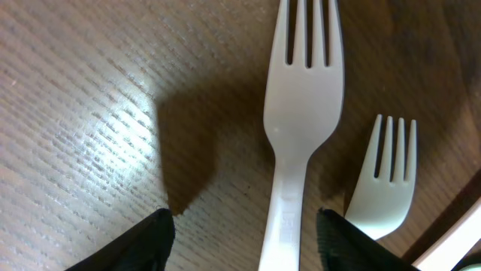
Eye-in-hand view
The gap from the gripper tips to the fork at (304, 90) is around 5.6 centimetres.
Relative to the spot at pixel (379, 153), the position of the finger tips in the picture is lower.
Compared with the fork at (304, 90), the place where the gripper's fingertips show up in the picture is lower.
